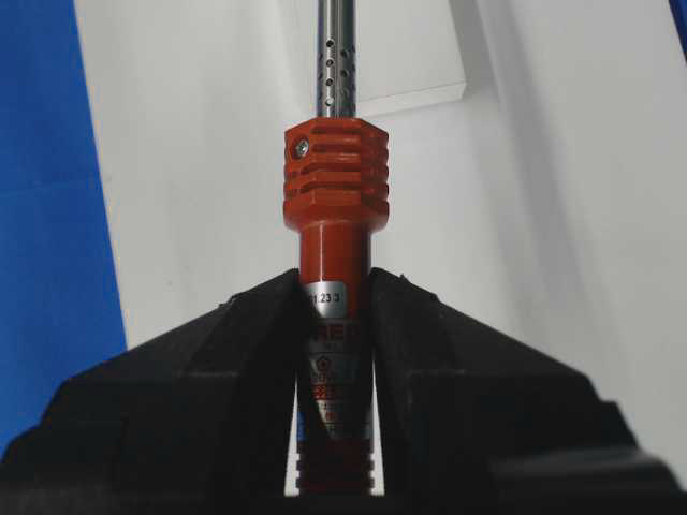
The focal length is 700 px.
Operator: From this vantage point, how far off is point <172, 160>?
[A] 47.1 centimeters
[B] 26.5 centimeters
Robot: B
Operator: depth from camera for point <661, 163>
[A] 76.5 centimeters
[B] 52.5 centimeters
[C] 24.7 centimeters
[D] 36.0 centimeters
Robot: C
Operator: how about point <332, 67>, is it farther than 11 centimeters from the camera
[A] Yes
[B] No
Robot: A
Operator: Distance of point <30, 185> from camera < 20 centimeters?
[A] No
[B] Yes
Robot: A
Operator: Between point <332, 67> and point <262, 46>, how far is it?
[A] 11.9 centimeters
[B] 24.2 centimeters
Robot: A
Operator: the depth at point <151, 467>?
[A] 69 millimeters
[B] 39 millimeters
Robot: A
